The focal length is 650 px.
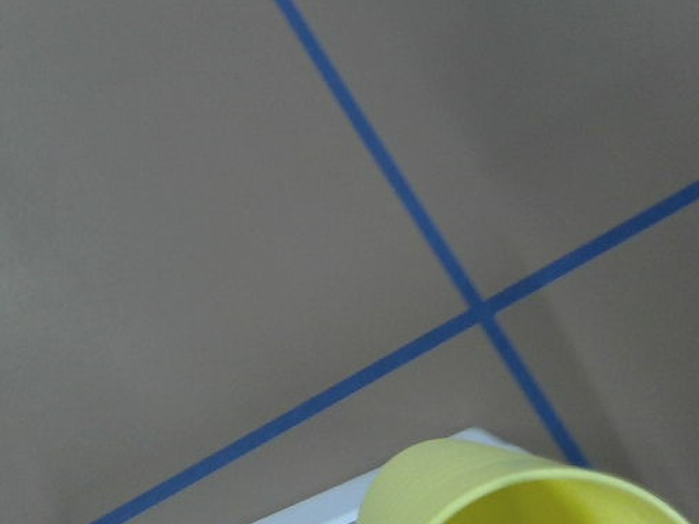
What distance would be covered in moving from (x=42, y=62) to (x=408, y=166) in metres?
0.26

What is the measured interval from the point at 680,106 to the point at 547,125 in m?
0.08

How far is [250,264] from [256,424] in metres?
0.10

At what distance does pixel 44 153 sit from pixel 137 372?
0.16m

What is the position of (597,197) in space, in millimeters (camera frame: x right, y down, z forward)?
(150, -39, 400)

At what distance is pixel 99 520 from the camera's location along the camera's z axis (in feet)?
1.35

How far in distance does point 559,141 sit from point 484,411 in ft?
0.56

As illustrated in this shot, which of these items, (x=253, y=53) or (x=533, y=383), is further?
(x=253, y=53)

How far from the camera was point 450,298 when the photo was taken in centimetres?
40.3

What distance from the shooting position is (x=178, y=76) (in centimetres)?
42.8

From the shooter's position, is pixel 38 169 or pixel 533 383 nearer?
pixel 533 383

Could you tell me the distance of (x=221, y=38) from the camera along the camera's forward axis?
0.43 meters

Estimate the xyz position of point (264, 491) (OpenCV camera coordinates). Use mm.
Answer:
(-53, 142, 404)

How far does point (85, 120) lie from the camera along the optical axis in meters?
0.43

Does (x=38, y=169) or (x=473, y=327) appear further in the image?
(x=38, y=169)

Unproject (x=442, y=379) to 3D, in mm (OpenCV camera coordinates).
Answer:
(56, 71, 400)

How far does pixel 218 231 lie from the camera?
418mm

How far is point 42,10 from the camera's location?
17.30 inches

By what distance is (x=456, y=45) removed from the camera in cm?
41.4

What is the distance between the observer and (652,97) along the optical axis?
0.40 meters

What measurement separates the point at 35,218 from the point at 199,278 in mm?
122
